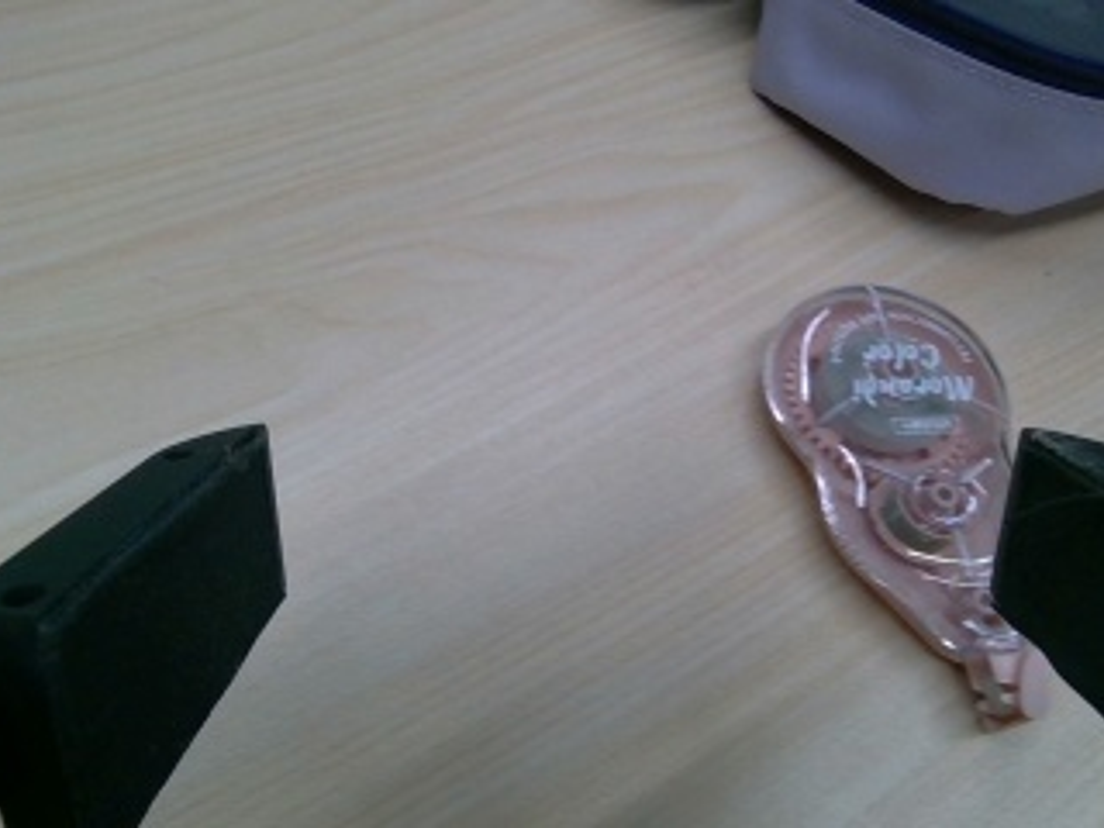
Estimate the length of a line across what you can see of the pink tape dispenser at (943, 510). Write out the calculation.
Actual size ≈ 9.1 cm
Endpoints: (834, 291), (1039, 701)
Apparent size = √((1039 - 834)² + (701 - 291)²) = 458 px
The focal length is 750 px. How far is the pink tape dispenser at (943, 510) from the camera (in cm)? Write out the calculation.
Depth = focal length × actual size / apparent size = 750 × 9.1 / 458 = 14.9 cm
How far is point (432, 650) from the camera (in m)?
0.133
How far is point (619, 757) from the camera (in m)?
0.126
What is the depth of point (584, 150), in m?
0.210
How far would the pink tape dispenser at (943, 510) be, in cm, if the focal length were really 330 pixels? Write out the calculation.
Depth = focal length × actual size / apparent size = 330 × 9.1 / 458 = 6.6 cm
